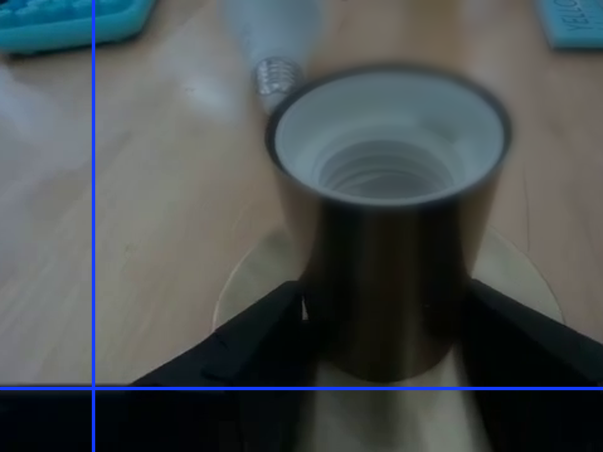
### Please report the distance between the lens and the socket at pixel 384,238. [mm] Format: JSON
{"estimate_mm": 66}

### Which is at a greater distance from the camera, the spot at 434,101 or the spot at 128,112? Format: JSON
{"estimate": "spot at 128,112"}

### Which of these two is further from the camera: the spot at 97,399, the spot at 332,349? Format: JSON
{"estimate": "spot at 332,349"}

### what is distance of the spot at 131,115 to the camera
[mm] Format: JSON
{"estimate_mm": 246}

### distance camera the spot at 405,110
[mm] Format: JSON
{"estimate_mm": 85}

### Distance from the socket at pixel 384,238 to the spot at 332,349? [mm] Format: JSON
{"estimate_mm": 44}

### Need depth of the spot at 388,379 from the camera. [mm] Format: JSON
{"estimate_mm": 101}

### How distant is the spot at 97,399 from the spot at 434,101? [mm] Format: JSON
{"estimate_mm": 75}

